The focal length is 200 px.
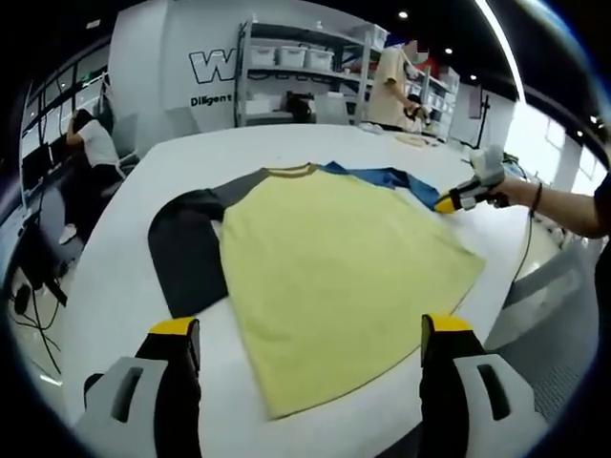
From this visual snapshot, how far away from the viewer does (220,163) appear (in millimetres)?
489

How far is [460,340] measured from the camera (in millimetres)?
62

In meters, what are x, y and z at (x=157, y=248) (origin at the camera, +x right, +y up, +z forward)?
(-0.216, -0.028, 0.225)

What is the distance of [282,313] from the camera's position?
18.3cm

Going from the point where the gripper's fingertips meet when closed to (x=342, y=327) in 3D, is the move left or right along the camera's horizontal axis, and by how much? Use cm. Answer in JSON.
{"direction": "right", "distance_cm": 3.3}

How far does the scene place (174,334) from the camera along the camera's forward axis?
0.069m

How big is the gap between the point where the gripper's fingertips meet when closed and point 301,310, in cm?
7.0

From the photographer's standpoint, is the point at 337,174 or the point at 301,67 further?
the point at 301,67

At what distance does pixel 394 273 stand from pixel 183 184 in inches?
17.61

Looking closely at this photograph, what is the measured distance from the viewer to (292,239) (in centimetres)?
27.0

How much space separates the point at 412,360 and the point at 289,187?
1.133ft

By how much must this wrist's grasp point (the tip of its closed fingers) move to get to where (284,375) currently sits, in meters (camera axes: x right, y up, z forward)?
(-0.018, -0.071, 0.010)

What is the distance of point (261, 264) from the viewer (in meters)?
0.228

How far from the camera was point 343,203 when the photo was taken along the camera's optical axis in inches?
13.96

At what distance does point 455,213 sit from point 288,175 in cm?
40.1

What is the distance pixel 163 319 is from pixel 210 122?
2603 mm

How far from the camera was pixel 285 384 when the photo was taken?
5.05 inches

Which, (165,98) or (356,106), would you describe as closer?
(165,98)

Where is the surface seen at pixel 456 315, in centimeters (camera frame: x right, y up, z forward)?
(18.0, -10.6, 18.3)

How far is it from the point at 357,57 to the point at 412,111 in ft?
6.918

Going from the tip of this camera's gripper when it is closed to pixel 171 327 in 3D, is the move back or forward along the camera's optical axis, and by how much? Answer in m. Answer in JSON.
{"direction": "back", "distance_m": 0.050}

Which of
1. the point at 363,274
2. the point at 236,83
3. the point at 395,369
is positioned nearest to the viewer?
the point at 395,369

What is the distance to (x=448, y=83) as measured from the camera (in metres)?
2.779

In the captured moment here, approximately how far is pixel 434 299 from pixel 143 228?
449 mm

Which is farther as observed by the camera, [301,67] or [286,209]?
[301,67]

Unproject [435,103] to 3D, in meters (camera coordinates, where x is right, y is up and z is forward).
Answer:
(2.509, 2.499, 2.880)

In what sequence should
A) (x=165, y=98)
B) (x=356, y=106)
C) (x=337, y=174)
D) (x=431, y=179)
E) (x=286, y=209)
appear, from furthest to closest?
(x=356, y=106), (x=165, y=98), (x=431, y=179), (x=337, y=174), (x=286, y=209)
